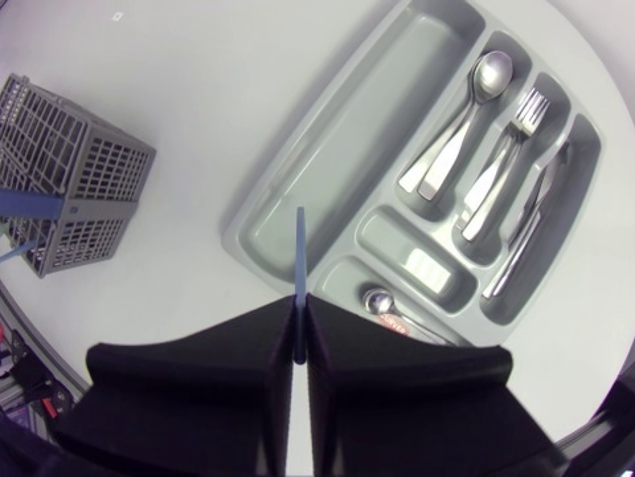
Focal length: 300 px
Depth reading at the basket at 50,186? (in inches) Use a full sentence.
The range from the camera to the basket at 50,186 is 6.7 in.

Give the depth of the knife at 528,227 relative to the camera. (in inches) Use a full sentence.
Judging by eye, the knife at 528,227 is 10.9 in from the camera.

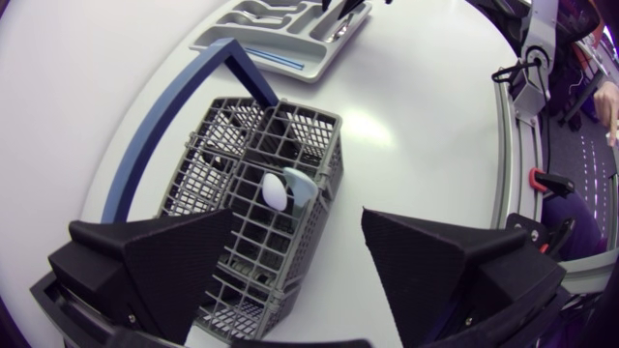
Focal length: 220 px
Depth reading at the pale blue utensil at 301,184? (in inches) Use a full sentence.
The range from the camera to the pale blue utensil at 301,184 is 5.4 in.

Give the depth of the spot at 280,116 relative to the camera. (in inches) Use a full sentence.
Judging by eye, the spot at 280,116 is 8.2 in from the camera.

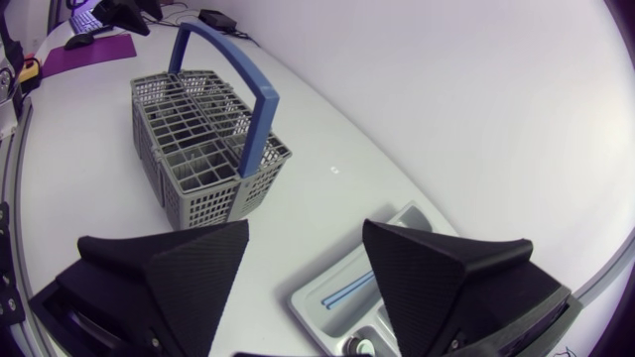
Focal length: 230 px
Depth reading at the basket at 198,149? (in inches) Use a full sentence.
The range from the camera to the basket at 198,149 is 8.3 in.

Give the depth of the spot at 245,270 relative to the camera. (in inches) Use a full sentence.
Judging by eye, the spot at 245,270 is 10.4 in from the camera.

